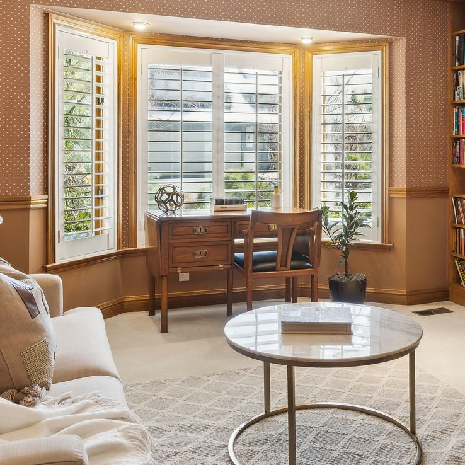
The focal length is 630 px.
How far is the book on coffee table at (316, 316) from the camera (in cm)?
272.9
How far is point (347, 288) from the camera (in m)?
4.801
